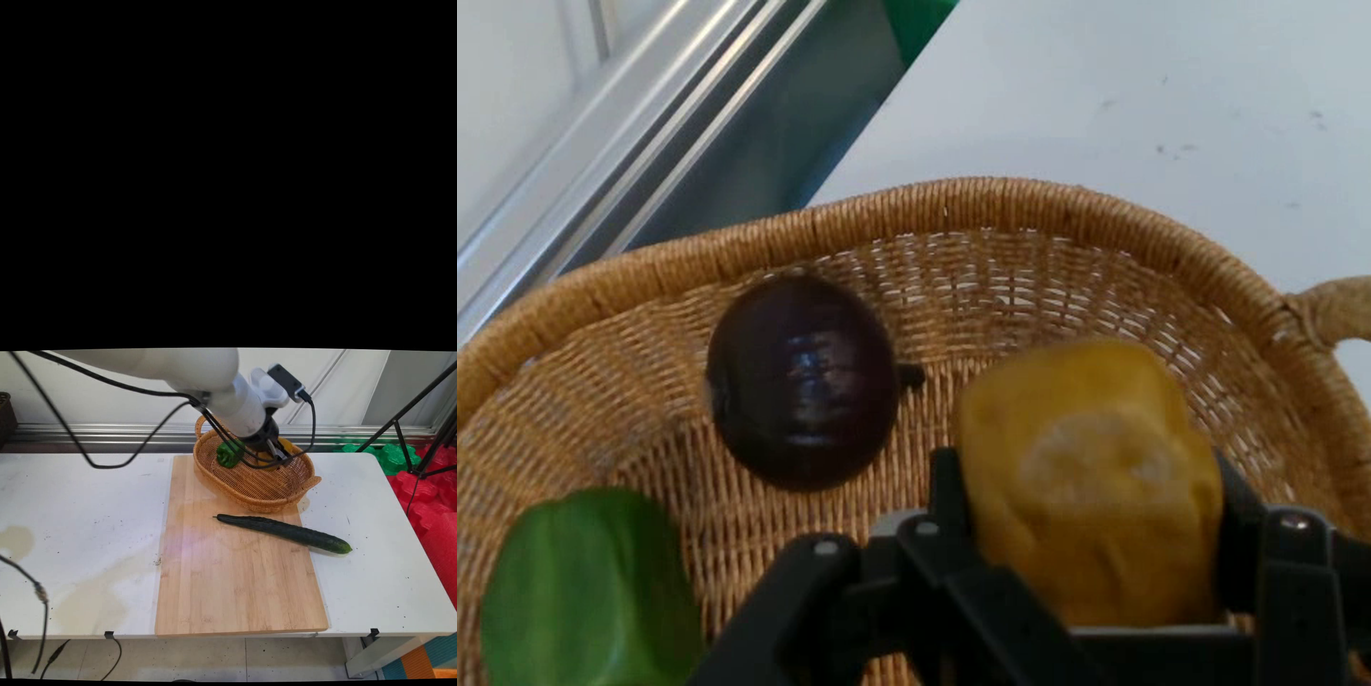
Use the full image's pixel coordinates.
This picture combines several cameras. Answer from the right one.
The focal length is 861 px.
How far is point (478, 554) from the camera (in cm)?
35.7
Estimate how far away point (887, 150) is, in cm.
44.7
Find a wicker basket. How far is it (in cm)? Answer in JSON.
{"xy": [1028, 214], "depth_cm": 32.5}
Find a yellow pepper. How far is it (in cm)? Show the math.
Location: (1092, 477)
Endpoints: (968, 492), (1220, 476)
Span in pixels = sqrt((1220 - 968)^2 + (492 - 476)^2) = 253 px
Real span: about 4.5 cm
Distance from the camera = focal length * real span / span in pixels = 861 * 4.5 / 253 = 15.3 cm
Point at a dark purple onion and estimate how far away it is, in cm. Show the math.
Location: (805, 380)
Endpoints: (719, 320), (884, 444)
Span in pixels = sqrt((884 - 719)^2 + (444 - 320)^2) = 206 px
Real span: about 7.6 cm
Distance from the camera = focal length * real span / span in pixels = 861 * 7.6 / 206 = 31.8 cm
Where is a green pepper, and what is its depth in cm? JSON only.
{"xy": [586, 594], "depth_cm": 29.1}
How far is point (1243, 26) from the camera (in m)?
0.429
